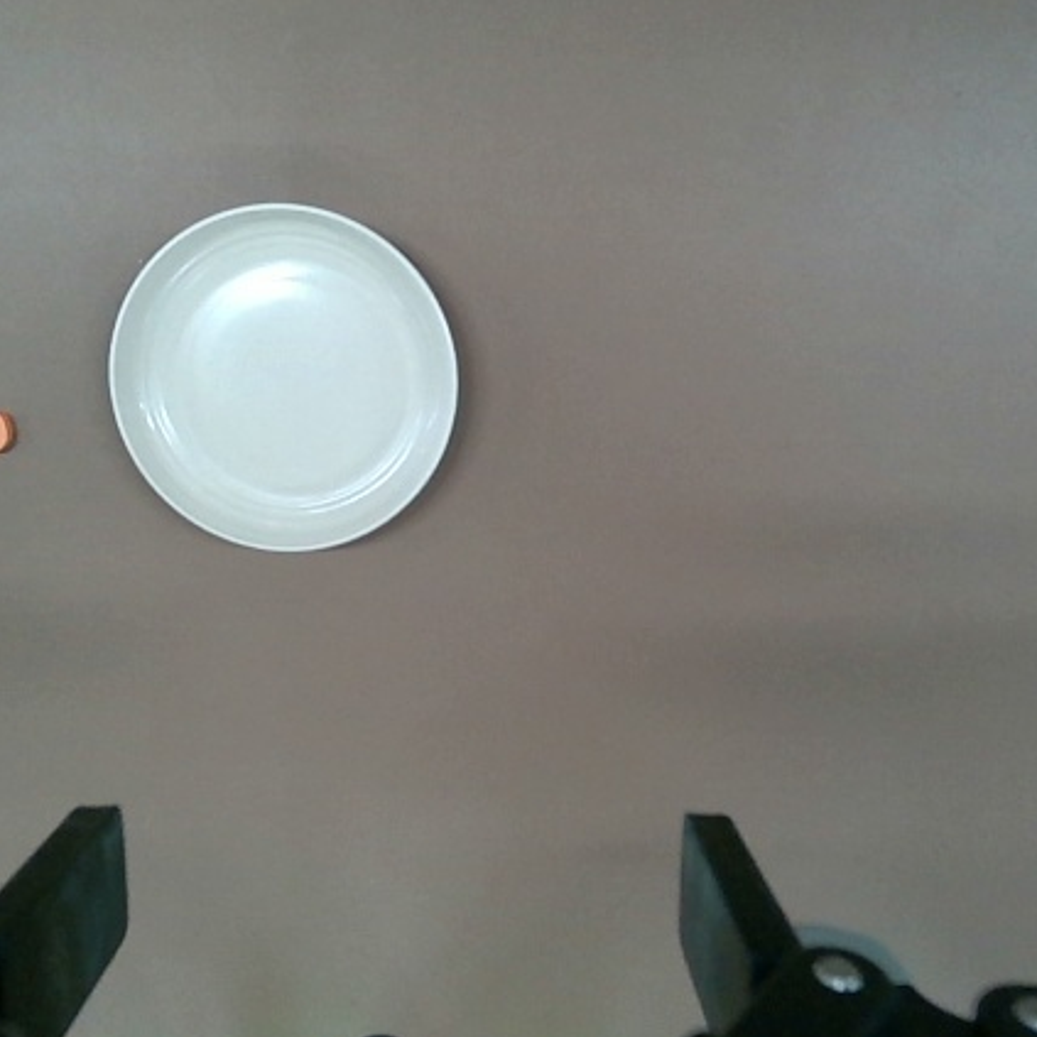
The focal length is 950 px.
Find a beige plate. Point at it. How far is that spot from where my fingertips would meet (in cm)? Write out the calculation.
Where the fingertips would meet: pixel (412, 834), depth ≈ 16.4 cm
Beige plate: pixel (285, 376), depth ≈ 56.1 cm
Ahead = object depth − fingertip depth = 56.1 − 16.4 = 39.7 cm
Right of the fingertips ≈ -10.1 cm
Down from the fingertips ≈ -12.6 cm
Total distance = √(ahead² + right² + down²) = √(39.7² + (-10.1)² + (-12.6)²) = 42.9 cm
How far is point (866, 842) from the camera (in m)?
0.61
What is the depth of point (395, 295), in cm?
54.2
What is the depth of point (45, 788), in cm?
62.0
